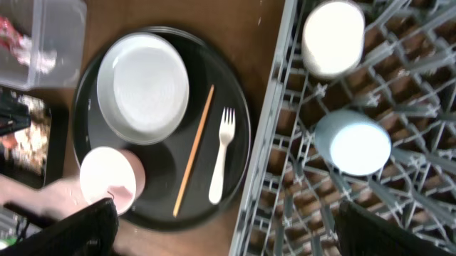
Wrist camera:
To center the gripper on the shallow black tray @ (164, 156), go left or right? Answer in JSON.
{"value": "left"}
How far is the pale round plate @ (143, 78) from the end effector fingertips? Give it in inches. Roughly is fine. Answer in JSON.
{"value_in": 15}
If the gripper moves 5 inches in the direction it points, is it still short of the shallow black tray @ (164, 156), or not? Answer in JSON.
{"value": true}
